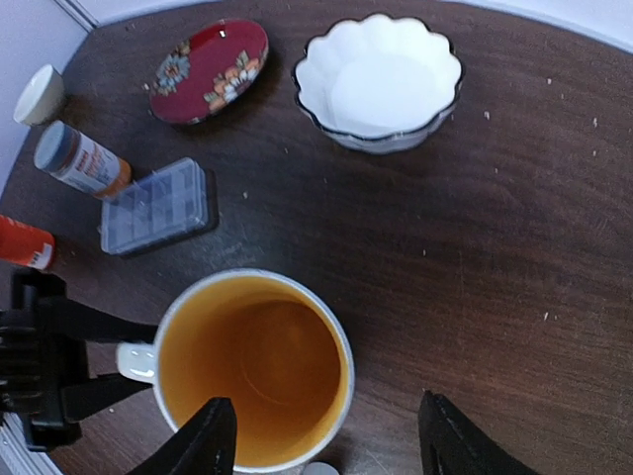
<question>Should the jaws be shifted right to match up with the lid near x=53, y=148?
(A) Yes
(B) No</question>
<answer>(B)</answer>
<question>What advance is still needed to bring the fingertips level with the lid near x=53, y=148?
(A) 18.5 centimetres
(B) 31.3 centimetres</question>
<answer>(A)</answer>
